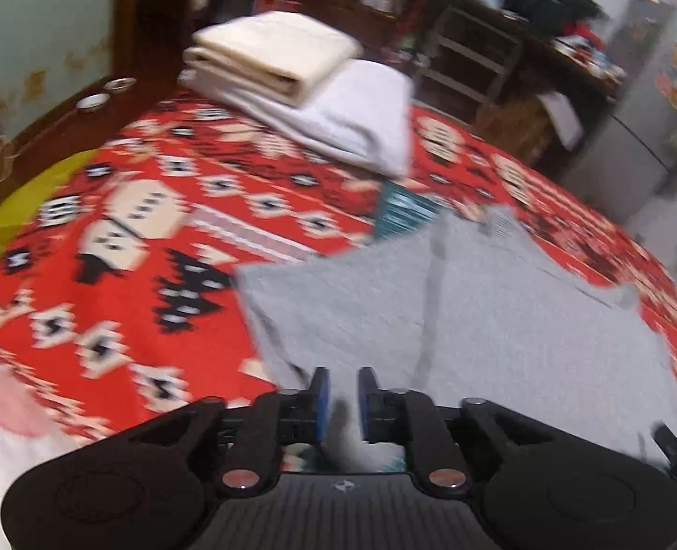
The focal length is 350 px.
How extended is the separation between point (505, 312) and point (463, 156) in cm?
27.6

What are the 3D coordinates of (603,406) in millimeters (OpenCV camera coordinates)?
(250, 120, 243)

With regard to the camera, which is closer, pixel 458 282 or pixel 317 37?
pixel 458 282

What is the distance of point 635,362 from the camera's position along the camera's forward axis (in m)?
0.292

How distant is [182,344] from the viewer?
189 millimetres

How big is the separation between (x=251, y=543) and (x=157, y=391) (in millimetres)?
151

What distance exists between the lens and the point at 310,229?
277mm

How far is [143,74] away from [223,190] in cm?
167.8

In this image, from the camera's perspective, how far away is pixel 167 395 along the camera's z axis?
167mm

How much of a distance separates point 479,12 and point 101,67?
171.8 centimetres

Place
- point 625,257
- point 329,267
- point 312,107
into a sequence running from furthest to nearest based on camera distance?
point 625,257
point 312,107
point 329,267

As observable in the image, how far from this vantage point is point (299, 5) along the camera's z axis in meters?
1.442

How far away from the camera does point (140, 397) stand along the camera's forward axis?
0.156 meters

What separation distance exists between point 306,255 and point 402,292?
0.248ft

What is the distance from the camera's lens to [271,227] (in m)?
0.266

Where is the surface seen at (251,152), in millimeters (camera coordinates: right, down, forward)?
(-83, -118, 316)

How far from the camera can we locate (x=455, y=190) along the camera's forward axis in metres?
0.388

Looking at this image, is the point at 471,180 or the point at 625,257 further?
the point at 625,257

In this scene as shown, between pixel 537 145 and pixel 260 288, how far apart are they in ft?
6.031

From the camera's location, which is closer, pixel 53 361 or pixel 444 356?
pixel 53 361

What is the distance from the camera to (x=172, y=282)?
0.209 meters

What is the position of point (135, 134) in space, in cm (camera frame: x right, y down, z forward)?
(-20.3, -14.3, 28.8)

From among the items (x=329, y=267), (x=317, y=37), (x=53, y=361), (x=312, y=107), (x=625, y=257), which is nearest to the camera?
(x=53, y=361)
